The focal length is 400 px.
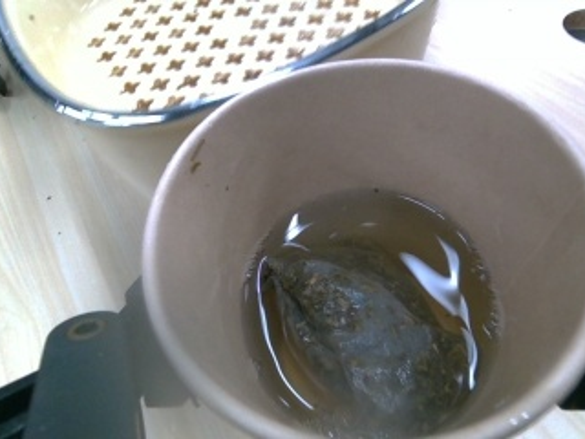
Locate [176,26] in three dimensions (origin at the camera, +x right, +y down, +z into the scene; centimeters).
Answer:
(-4.7, -7.9, 16.6)

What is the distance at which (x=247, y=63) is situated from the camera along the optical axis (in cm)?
14.6

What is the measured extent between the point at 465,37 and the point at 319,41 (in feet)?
0.688

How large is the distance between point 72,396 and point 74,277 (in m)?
0.198

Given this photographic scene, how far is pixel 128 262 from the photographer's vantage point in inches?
9.05

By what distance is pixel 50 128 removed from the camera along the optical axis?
30.2 centimetres

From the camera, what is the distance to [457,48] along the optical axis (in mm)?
294

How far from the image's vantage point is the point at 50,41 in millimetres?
152

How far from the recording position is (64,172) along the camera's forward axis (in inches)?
10.84

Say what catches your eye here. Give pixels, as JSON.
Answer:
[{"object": "cup", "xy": [381, 247]}, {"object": "soaked tea bag", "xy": [362, 337]}]

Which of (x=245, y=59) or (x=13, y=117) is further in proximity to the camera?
(x=13, y=117)

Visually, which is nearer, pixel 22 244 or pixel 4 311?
pixel 4 311

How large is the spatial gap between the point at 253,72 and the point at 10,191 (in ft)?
0.715

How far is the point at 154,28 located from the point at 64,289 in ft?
0.485

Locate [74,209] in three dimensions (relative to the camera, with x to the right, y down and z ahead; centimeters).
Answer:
(-13.6, -0.6, 25.6)

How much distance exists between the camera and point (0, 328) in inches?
8.61

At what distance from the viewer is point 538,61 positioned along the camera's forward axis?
0.275 metres

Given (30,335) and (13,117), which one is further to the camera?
(13,117)
